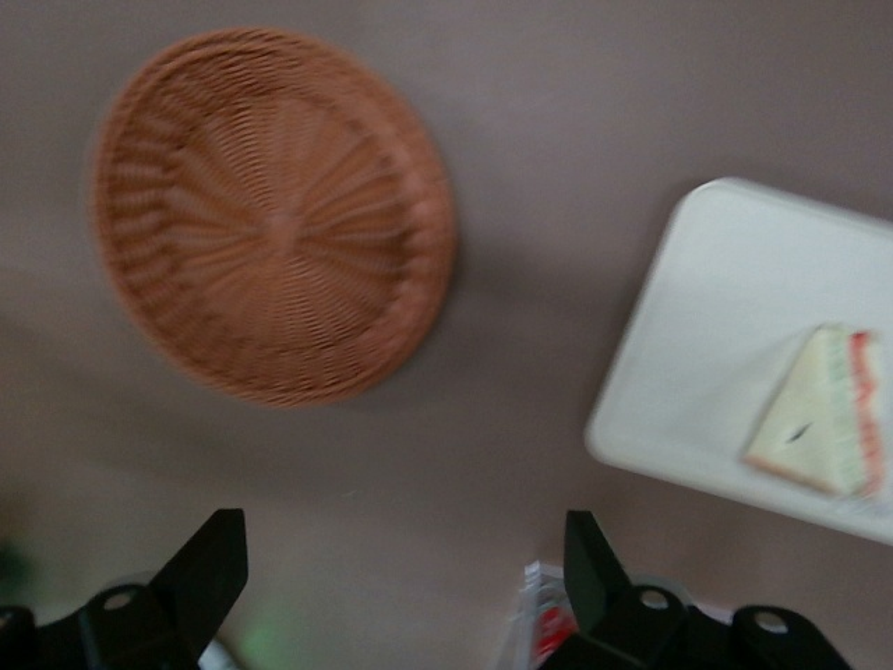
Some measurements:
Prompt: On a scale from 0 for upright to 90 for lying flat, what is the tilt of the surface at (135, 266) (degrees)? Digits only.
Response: 31

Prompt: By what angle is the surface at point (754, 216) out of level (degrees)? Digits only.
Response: 0

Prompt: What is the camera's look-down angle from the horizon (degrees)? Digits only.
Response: 71

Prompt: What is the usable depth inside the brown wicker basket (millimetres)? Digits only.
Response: 43

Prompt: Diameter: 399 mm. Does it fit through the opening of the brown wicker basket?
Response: no

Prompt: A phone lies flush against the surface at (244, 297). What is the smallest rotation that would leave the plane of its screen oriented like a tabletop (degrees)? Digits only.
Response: 3

